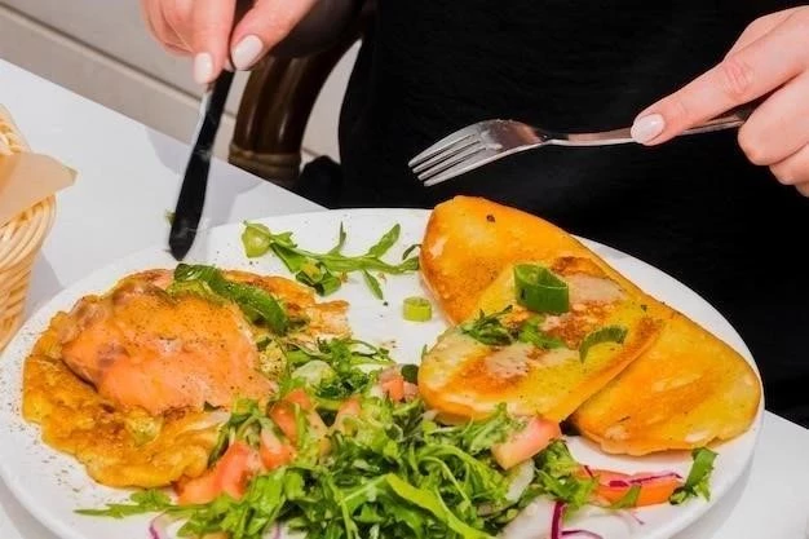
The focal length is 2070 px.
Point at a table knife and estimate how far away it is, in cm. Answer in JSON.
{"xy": [198, 168], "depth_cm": 93.3}
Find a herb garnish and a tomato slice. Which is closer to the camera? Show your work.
Herb garnish: pixel (330, 260), depth ≈ 91.9 cm
Tomato slice: pixel (626, 482), depth ≈ 78.0 cm
Depths: 78.0 < 91.9
Answer: tomato slice
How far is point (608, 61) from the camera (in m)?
1.042
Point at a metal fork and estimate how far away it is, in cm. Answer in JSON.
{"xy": [526, 138], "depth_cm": 91.5}
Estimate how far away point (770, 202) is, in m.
1.032
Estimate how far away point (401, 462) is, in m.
0.766
